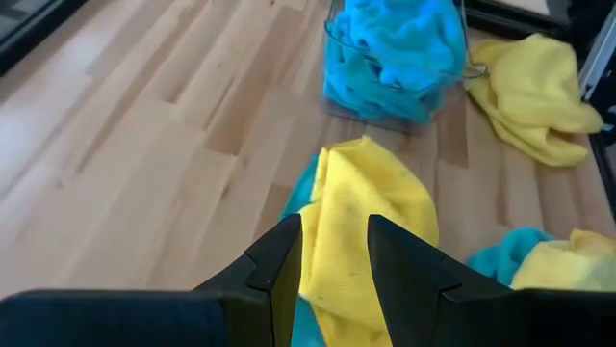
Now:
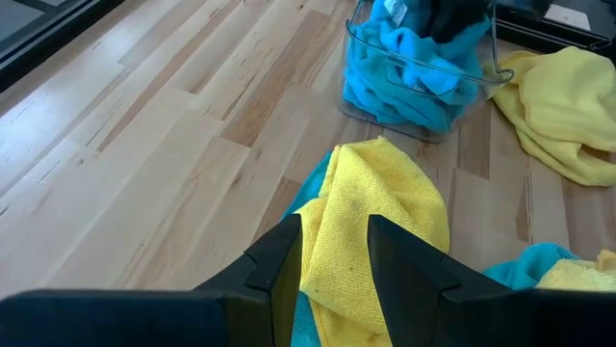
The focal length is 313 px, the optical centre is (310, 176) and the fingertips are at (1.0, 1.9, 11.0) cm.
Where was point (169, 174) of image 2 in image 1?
[157, 191]
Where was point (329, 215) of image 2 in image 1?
[325, 221]
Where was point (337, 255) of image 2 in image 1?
[337, 262]
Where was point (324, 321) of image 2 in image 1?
[328, 325]
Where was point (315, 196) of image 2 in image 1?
[307, 201]
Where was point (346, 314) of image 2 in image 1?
[348, 316]
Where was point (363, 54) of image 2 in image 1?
[340, 55]
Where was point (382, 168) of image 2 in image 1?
[370, 169]
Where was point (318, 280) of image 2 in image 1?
[320, 286]
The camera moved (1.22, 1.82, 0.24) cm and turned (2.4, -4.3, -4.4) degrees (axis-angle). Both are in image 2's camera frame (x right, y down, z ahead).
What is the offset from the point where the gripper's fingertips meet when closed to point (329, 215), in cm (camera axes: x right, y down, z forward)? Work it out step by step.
Match in image 1: (325, 221)
Lens distortion: small
With the camera's turn undone = (325, 221) rotated by (-2.4, 4.3, 4.4) degrees = (345, 237)
Shift in y = 237 − 215 = 22 px
Pixels from centre = 237 − 176 = 61 px
Depth = (focal length × move down − pixels from centre × move ahead) / shift = (313 × 1.82 − 61 × 0.24) / 22 = (569.66 − 14.64) / 22 = 555.02 / 22 = 25.2 cm
Right of the camera = (x − centre x) × depth / focal length = (329 − 310) × 25.2 / 313 = 1.5 cm
Down from the camera = (y − centre y) × depth / focal length = (215 − 176) × 25.2 / 313 = 3.1 cm
Offset = (right, down, depth) − fingertips = (1.5, 3.1, 25.2) − (1.0, 1.9, 11.0) = (0.5, 1.2, 14.2) cm
Between the fingers? no
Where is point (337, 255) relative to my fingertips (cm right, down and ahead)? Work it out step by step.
Match in image 1: (337, 262)
Lens distortion: small
With the camera's turn undone = (337, 262) rotated by (-2.4, 4.3, 4.4) degrees = (354, 280)
Shift in y = 280 − 255 = 25 px
Pixels from centre = 280 − 176 = 104 px
Depth = (focal length × move down − pixels from centre × move ahead) / shift = (313 × 1.82 − 104 × 0.24) / 25 = (569.66 − 24.96) / 25 = 544.7 / 25 = 21.8 cm
Right of the camera = (x − centre x) × depth / focal length = (337 − 310) × 21.8 / 313 = 1.9 cm
Down from the camera = (y − centre y) × depth / focal length = (255 − 176) × 21.8 / 313 = 5.5 cm
Offset = (right, down, depth) − fingertips = (1.9, 5.5, 21.8) − (1.0, 1.9, 11.0) = (0.9, 3.6, 10.8) cm
Between the fingers? no
